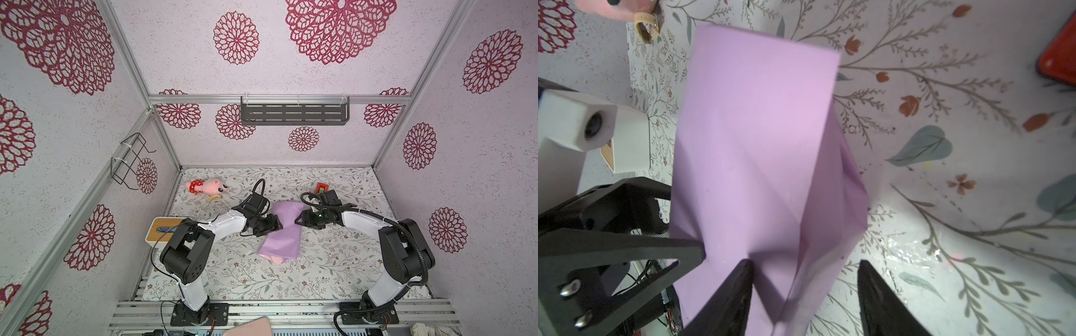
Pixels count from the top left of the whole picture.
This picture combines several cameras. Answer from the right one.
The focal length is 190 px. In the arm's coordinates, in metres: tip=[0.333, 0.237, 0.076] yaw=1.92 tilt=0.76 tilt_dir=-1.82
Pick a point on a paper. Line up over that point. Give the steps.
Paper: at (756, 131)
Going straight down, the gripper lands at: (803, 270)
Offset right in the image ≈ -0.002 m
Offset up in the image ≈ 0.064 m
Image right, in the arm's axes = (cos(yaw), sin(yaw)) = (cos(1.92), sin(1.92)) = (-0.342, 0.940)
Image up, in the arm's axes = (-sin(yaw), cos(yaw)) = (-0.940, -0.342)
Move = offset right × image right + offset up × image up = -0.002 × (-0.342, 0.940) + 0.064 × (-0.940, -0.342) = (-0.059, -0.024) m
New position = tip + move = (0.333, 0.237) + (-0.059, -0.024) = (0.274, 0.213) m
Distance to move = √((-0.059)² + (-0.024)²) = 0.064 m
Lined up already (within 0.02 m)? 0.064 ≥ 0.02, so no
